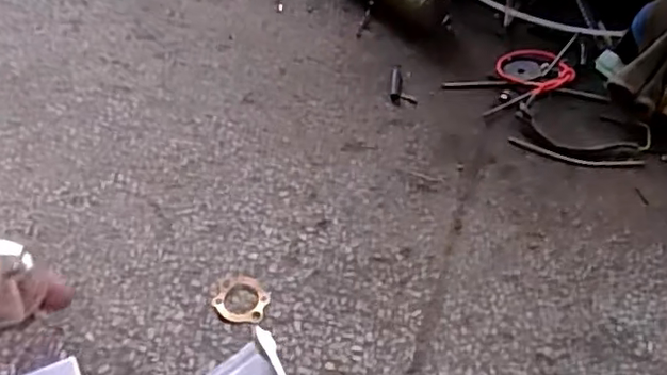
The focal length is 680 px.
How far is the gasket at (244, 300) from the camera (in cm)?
47.0
